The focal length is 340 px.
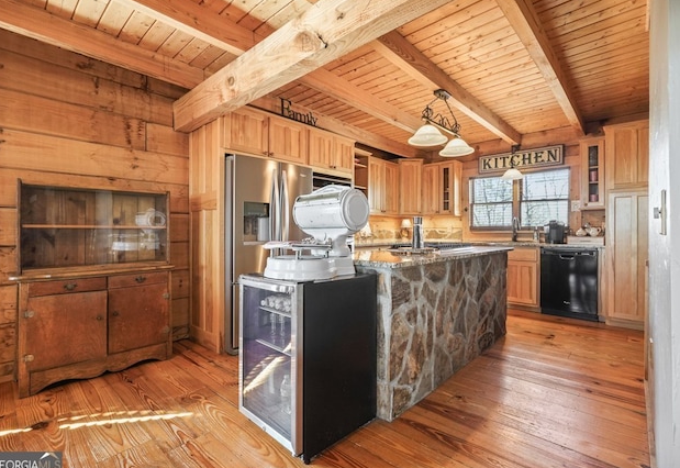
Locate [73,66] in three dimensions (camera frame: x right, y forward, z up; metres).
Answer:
(-2.26, 2.90, 1.42)

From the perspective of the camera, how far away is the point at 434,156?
6.56m

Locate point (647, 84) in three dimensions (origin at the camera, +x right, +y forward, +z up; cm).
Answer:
(329, 363, 161)

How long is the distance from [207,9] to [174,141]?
1.51m

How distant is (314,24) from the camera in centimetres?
204

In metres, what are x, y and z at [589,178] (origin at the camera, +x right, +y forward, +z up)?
(3.42, 4.65, 0.76)

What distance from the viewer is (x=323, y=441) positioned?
177 cm

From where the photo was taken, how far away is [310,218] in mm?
2011

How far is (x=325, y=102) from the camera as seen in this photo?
4.17 metres

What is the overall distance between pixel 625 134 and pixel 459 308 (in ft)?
10.8

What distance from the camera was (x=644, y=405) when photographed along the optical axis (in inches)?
86.6

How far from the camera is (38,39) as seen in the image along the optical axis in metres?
2.35

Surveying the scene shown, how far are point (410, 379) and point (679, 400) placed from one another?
4.99ft

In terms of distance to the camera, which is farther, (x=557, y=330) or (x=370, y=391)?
(x=557, y=330)

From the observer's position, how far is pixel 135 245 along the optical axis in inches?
127

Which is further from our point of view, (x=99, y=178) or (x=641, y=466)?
(x=99, y=178)

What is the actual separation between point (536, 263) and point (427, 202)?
212 centimetres

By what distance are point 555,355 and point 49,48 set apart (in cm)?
510

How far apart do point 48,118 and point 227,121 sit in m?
1.39

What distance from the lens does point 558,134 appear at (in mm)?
5140

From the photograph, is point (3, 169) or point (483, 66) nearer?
point (3, 169)

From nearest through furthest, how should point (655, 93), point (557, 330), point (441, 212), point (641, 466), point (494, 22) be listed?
point (655, 93)
point (641, 466)
point (494, 22)
point (557, 330)
point (441, 212)

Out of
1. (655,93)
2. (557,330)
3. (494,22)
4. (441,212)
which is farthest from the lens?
(441,212)
